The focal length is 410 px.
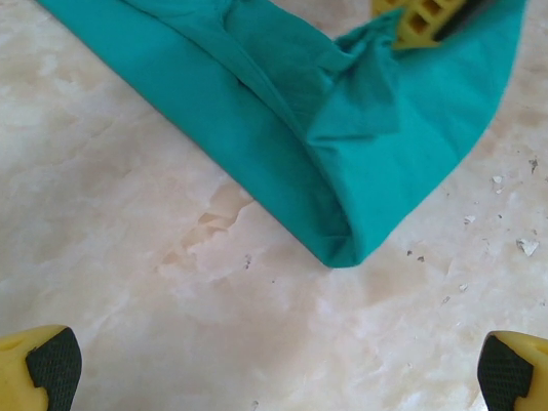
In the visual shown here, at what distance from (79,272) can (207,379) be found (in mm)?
104

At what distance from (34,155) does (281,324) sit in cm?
21.4

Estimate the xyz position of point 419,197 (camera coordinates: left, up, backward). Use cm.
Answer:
(-9.8, 0.6, -27.2)

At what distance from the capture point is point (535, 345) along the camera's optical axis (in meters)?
0.082

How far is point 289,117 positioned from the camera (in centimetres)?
30.9

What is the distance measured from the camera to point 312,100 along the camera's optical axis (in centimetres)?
32.6

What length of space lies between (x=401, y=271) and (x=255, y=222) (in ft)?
0.337

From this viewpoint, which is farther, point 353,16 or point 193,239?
point 353,16

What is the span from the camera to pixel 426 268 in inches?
10.59

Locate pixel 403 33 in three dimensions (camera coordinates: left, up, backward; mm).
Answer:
(-66, 87, -202)

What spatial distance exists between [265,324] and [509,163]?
0.766 feet

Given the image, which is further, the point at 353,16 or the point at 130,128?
the point at 353,16

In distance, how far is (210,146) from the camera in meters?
0.302

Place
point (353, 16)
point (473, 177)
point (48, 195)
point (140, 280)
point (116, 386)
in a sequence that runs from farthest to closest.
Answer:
point (353, 16), point (473, 177), point (48, 195), point (140, 280), point (116, 386)

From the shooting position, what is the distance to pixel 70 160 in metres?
0.291

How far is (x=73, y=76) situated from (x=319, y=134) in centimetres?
24.0

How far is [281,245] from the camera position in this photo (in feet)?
0.886

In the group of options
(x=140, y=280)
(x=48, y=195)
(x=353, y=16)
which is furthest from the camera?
(x=353, y=16)

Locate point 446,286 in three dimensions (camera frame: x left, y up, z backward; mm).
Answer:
(-113, -53, -263)

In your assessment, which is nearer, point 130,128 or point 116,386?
point 116,386

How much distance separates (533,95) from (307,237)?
262 millimetres

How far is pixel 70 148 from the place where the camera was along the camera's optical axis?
29.7 centimetres

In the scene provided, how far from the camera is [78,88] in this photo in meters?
0.326
